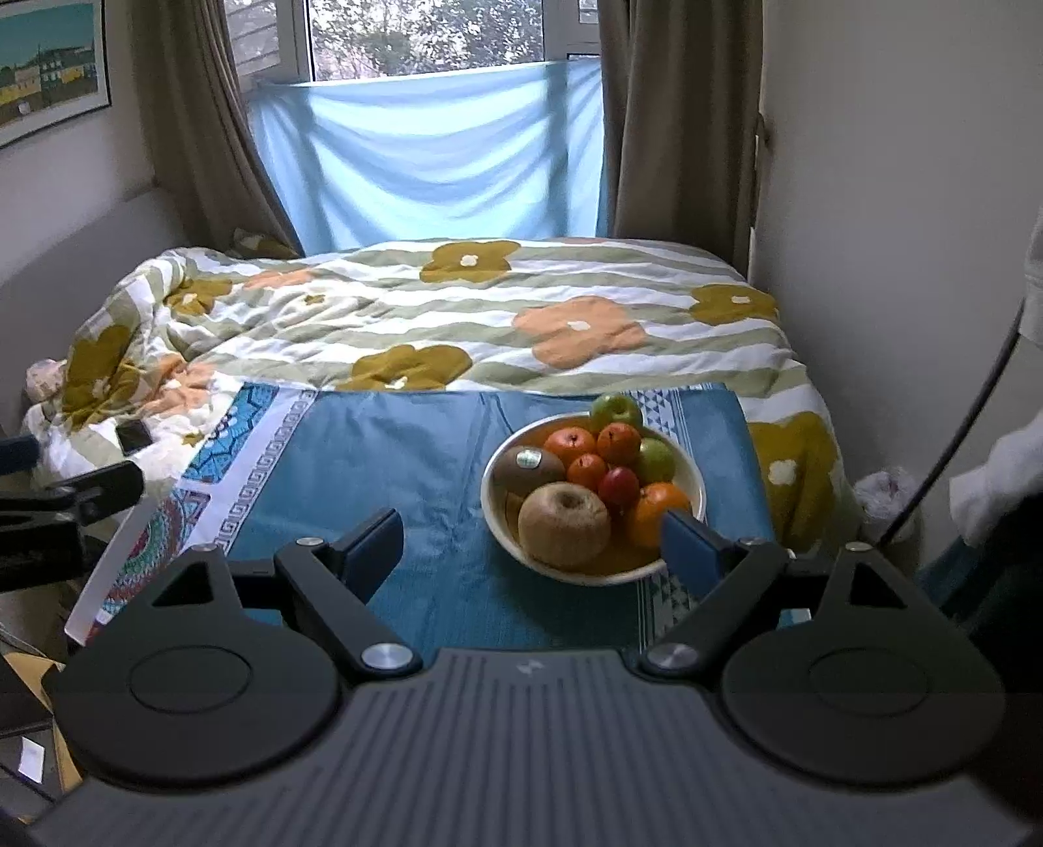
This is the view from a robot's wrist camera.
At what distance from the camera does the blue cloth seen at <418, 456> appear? 50.9 centimetres
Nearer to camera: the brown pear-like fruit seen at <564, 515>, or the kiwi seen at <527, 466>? the brown pear-like fruit
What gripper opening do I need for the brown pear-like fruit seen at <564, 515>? 7.4 centimetres
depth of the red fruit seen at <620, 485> 38.7 centimetres
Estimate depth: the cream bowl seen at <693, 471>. 42.9 centimetres
